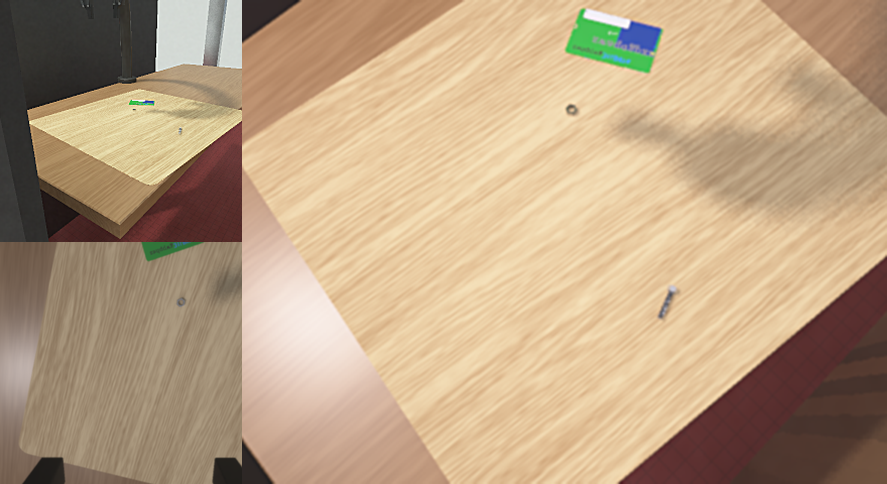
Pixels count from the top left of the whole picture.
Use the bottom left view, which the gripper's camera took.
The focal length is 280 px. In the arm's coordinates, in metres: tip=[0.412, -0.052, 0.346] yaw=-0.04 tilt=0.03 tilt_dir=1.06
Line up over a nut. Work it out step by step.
Nut: at (183, 301)
Where the gripper would land: (136, 355)
Offset right in the picture ≈ 0.060 m
Offset up in the picture ≈ 0.071 m
Picture right, in the arm's axes = (cos(yaw), sin(yaw)) = (cos(-0.04), sin(-0.04)) = (0.999, -0.040)
Picture up, in the arm's axes = (-sin(yaw), cos(yaw)) = (0.040, 0.999)
Move = offset right × picture right + offset up × picture up = 0.060 × (0.999, -0.040) + 0.071 × (0.040, 0.999) = (0.063, 0.069) m
Target = tip + move = (0.412, -0.052) + (0.063, 0.069) = (0.475, 0.017) m
Distance to move = √(0.063² + 0.069²) = 0.093 m
Already lined up (within 0.02 m)? 0.093 ≥ 0.02, so no
